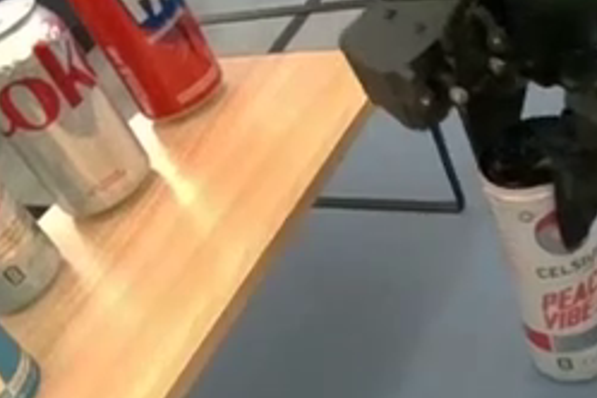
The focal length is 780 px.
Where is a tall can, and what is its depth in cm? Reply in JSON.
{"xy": [22, 68], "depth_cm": 39.4}
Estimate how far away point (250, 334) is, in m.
0.59
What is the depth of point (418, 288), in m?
0.56
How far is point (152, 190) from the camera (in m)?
0.47
